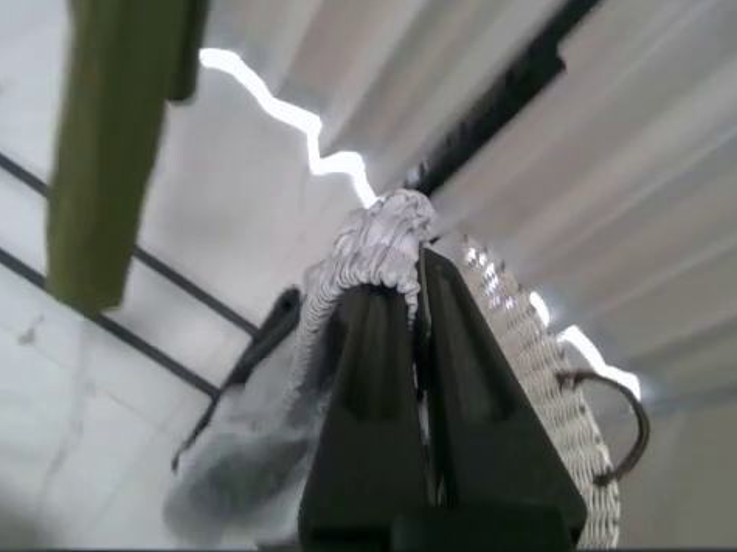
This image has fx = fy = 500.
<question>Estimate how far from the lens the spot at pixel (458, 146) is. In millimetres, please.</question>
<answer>Roughly 457 mm.</answer>
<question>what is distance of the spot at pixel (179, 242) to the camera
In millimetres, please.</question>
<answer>Roughly 962 mm.</answer>
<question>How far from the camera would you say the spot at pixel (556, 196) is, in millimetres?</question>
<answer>Roughly 1140 mm.</answer>
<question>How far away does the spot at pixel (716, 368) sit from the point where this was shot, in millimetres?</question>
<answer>Roughly 1285 mm.</answer>
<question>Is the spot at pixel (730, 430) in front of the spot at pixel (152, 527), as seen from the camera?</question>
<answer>No.</answer>
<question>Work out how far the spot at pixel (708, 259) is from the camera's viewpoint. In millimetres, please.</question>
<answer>Roughly 1086 mm.</answer>
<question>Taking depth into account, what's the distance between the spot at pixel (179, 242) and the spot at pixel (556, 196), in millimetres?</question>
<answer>Roughly 820 mm.</answer>
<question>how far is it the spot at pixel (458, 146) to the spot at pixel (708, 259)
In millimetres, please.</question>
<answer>Roughly 915 mm.</answer>
